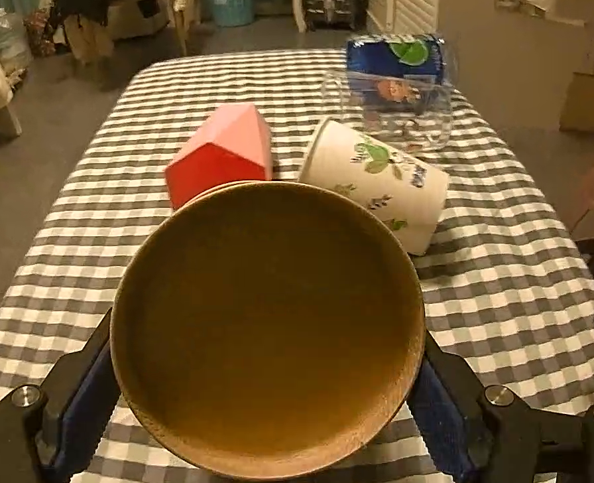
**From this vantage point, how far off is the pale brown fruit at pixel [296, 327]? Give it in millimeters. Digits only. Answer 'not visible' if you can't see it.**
not visible

**Is the surface at [9, 98] farther from the camera than the surface at [195, 391]?**
Yes.

**Where in the image can you see a brown paper cup? Answer 'not visible' if you can't see it.**
[268, 329]

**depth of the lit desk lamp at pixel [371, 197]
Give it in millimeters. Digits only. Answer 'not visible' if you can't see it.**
not visible

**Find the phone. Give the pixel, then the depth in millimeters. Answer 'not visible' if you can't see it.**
not visible

**Am I right that the surface at [302, 92] is closer to the camera than the checkered table at pixel [508, 278], or not? Answer 'not visible' if you can't see it.**
No.

